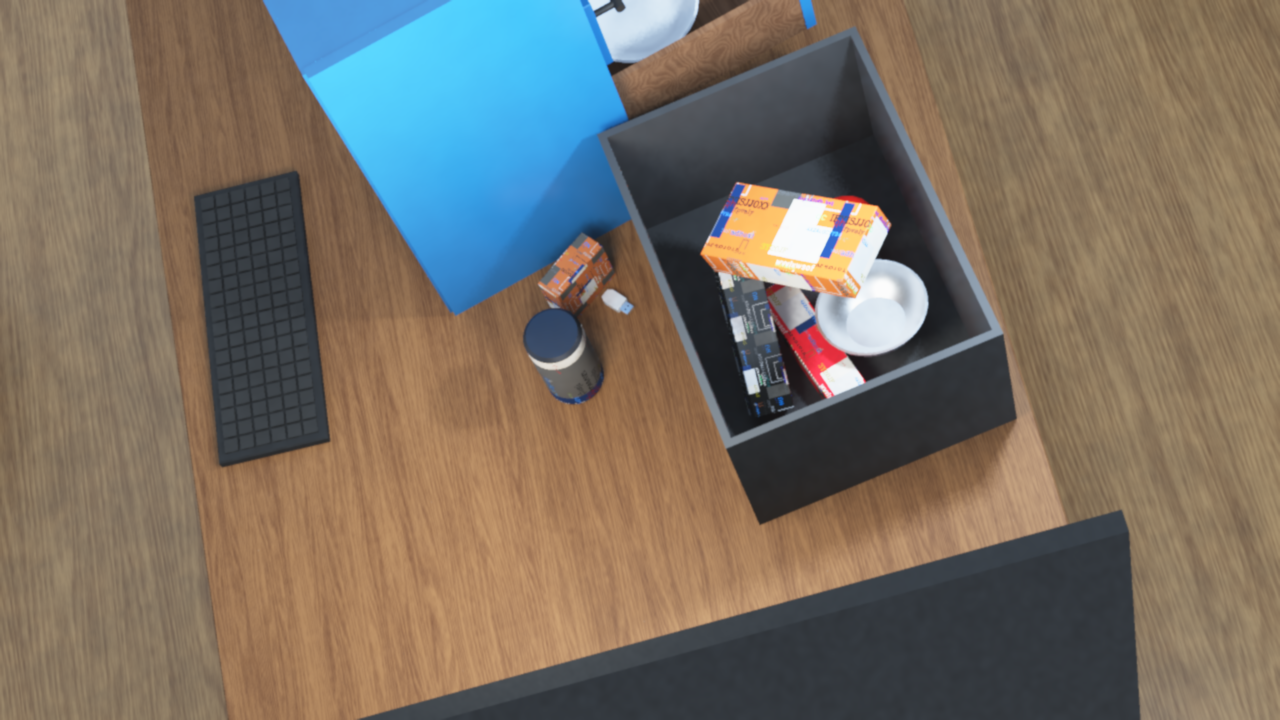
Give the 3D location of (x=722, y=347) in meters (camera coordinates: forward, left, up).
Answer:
(2.769, -0.092, 0.014)

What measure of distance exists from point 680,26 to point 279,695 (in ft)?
2.830

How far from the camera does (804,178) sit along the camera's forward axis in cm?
283.6

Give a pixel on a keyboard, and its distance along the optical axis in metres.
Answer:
(260, 320), 2.886 metres

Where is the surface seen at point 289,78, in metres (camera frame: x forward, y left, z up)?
(3.040, 0.430, 0.346)

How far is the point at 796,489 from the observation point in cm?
262.7

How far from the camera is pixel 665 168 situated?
2750 millimetres

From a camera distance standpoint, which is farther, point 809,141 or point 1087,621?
point 809,141

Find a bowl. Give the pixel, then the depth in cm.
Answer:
(875, 312), 272.0 cm

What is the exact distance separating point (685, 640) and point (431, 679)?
67.9 cm

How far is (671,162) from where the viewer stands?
2.744 m

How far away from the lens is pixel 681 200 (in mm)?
2821

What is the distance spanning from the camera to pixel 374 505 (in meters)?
2.777

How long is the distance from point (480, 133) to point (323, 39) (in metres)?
0.247

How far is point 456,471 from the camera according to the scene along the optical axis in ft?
9.102

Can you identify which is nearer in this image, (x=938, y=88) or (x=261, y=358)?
(x=261, y=358)

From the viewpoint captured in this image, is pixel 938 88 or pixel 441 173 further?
pixel 938 88

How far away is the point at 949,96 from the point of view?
3.934 m

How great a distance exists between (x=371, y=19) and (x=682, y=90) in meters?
0.462
